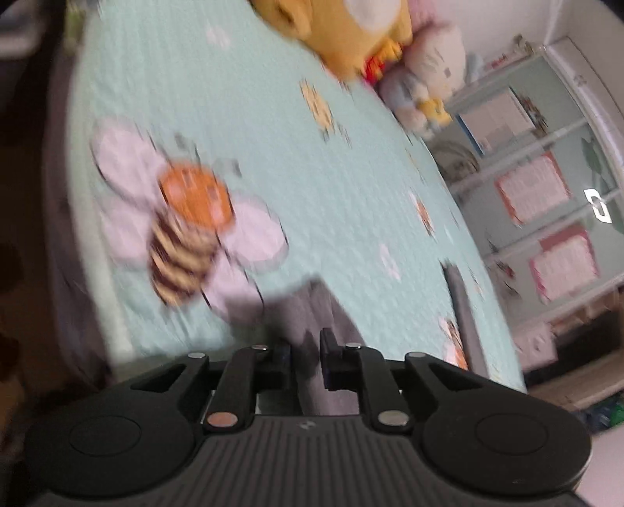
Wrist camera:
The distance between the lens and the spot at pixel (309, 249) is 235 mm.
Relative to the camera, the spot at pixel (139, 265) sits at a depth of 119 mm.
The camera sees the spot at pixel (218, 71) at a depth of 230 mm.
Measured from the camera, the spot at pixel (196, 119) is 185 mm away.
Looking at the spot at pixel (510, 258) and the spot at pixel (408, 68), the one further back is the spot at pixel (510, 258).
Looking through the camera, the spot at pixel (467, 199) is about 2111 mm away.
